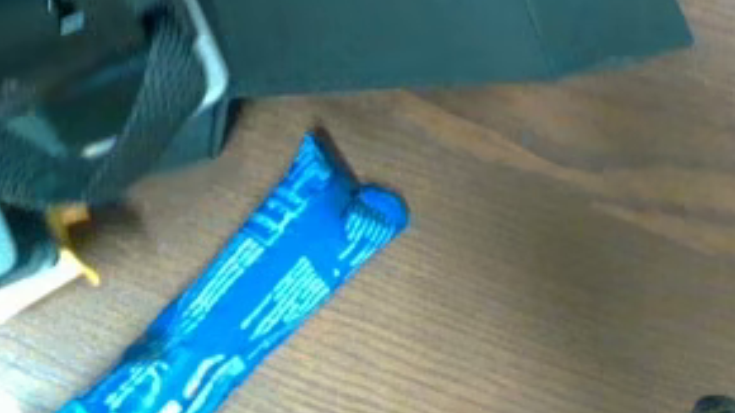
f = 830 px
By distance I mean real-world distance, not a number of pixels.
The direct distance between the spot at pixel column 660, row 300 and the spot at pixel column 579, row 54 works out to 120mm.
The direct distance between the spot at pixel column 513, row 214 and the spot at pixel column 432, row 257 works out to 44mm.
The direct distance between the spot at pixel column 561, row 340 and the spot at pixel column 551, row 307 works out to 15mm.
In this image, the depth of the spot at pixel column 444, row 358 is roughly 365mm.
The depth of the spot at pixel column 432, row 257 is 374mm.
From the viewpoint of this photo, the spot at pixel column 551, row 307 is 379mm away.
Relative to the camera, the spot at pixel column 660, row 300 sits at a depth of 391mm.
